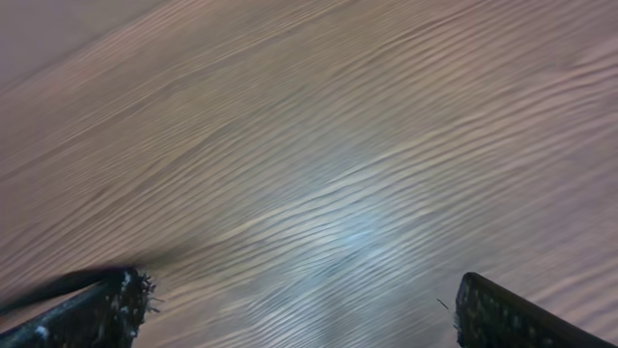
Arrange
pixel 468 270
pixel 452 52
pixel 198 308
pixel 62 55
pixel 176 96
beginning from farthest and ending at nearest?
pixel 62 55 > pixel 176 96 > pixel 452 52 > pixel 198 308 > pixel 468 270

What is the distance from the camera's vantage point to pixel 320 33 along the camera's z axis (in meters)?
0.39

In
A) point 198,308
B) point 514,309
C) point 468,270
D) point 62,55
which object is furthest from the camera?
point 62,55

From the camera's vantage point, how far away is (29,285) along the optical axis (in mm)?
349

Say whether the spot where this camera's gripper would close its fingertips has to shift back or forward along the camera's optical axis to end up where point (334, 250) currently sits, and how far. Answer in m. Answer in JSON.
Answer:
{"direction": "forward", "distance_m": 0.199}

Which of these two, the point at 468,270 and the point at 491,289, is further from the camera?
the point at 468,270

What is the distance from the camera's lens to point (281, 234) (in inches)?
12.20

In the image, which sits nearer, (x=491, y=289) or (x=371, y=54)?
(x=491, y=289)

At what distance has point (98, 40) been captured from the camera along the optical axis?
0.47 metres

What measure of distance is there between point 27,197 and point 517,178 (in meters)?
0.56

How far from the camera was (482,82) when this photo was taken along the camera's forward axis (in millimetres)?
321

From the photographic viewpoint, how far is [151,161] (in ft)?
1.22

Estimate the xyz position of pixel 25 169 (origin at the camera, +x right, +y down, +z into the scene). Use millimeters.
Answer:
(-371, -4, 410)

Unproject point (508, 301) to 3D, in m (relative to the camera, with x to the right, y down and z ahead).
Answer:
(0.048, 0.031, 0.074)

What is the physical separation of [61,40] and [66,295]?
0.36 m

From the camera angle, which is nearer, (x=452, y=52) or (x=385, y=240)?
(x=385, y=240)

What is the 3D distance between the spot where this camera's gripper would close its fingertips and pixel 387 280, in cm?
20.4

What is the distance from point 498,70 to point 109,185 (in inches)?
17.91

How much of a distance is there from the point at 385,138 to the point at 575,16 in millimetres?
237

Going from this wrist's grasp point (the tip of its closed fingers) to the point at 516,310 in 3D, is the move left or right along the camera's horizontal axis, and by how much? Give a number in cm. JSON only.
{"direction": "right", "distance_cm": 4.8}

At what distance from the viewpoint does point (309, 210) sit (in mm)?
312

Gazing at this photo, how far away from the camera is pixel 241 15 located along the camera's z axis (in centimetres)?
42.5

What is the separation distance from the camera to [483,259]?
266 millimetres

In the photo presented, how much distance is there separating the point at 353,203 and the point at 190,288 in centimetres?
18.2

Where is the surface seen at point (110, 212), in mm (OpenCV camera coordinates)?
(-226, 46, 360)

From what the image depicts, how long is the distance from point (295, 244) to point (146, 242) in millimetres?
167

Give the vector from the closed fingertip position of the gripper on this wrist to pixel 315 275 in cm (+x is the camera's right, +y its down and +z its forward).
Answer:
(0.9, 6.1, 19.5)
